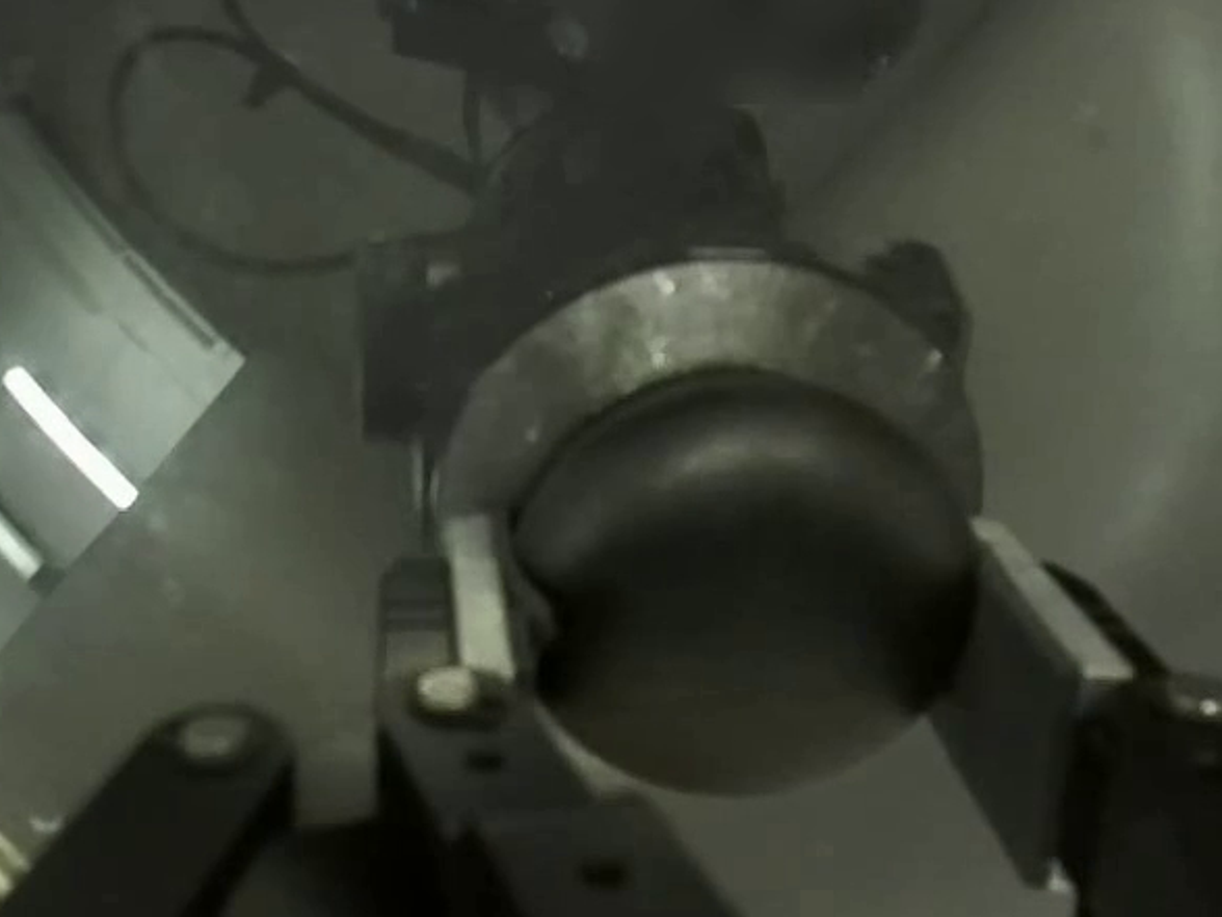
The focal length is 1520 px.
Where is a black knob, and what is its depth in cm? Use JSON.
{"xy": [747, 566], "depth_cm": 15.0}
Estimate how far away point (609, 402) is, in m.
0.16
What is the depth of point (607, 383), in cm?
16.1
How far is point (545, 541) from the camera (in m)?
0.15
